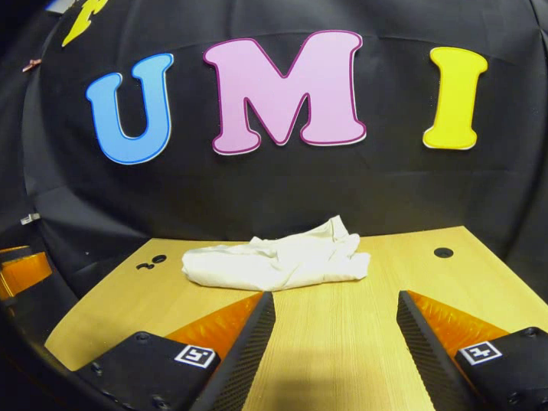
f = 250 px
the surface at (227, 190)/the surface at (322, 44) farther from lens: the surface at (227, 190)
true distance the surface at (432, 233) to the surface at (227, 190): 65.3 cm
lens-to-surface at (296, 320) distance: 46.0 cm
the surface at (494, 107)/the surface at (432, 233) closer to camera: the surface at (494, 107)
the surface at (212, 206) depth value: 73.8 cm
camera depth of the surface at (174, 264): 72.3 cm
dist the surface at (322, 44) to the surface at (212, 206): 59.0 cm
